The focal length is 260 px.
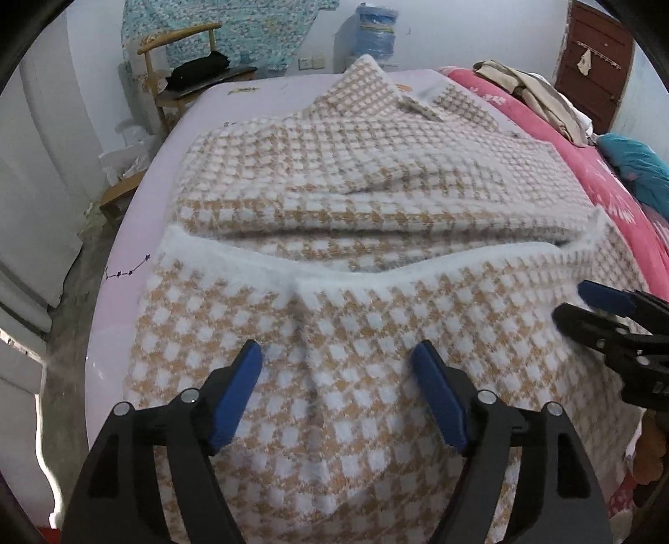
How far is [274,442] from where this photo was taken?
0.091m

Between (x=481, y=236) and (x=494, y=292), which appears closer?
(x=494, y=292)

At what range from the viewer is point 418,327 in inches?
4.34

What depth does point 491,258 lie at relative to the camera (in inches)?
4.51

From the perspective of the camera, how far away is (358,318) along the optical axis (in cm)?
11.0

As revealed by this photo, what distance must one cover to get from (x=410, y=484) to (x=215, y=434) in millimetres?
77

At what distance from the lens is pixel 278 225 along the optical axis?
13.7 centimetres

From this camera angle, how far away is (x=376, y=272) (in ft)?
0.434

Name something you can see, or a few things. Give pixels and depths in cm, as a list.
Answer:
- bed [126,260]: 15.8 cm

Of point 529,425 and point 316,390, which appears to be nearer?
point 529,425

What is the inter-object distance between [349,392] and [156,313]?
0.325 feet

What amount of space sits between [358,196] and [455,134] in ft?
0.499

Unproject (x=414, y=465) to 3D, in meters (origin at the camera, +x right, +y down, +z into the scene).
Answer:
(0.033, 0.074, 0.081)

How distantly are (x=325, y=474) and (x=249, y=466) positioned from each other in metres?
0.033

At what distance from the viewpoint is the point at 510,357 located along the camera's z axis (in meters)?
0.094

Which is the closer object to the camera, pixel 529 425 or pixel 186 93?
pixel 529 425

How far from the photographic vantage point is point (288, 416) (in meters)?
0.097

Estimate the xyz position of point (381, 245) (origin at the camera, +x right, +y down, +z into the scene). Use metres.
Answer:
(0.026, -0.019, 0.137)
